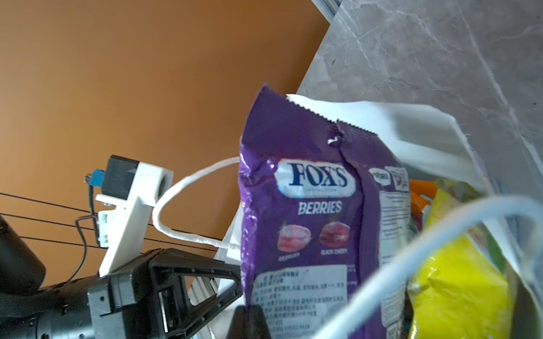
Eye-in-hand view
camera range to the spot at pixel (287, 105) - 0.112 m
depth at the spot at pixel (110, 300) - 0.148 m
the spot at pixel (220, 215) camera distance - 0.653 m
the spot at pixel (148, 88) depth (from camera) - 0.456 m
